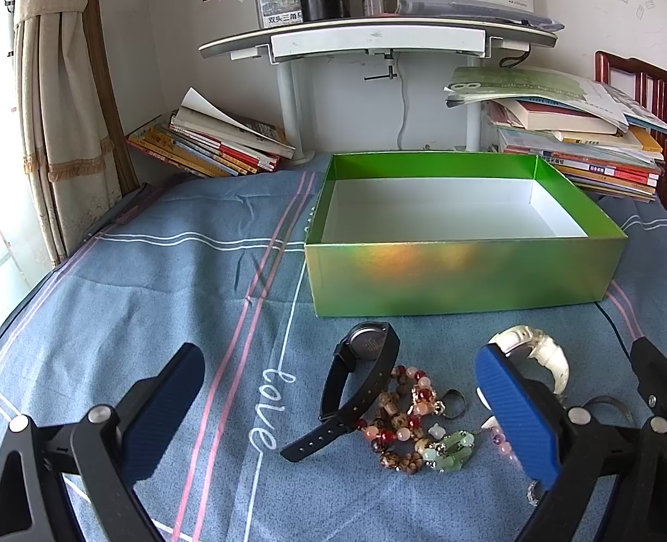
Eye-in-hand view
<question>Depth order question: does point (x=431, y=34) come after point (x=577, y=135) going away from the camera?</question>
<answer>no</answer>
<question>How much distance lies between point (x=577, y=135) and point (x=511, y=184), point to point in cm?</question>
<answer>approx. 13.7 centimetres</answer>
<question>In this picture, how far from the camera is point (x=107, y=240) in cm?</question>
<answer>approx. 43.8 centimetres</answer>
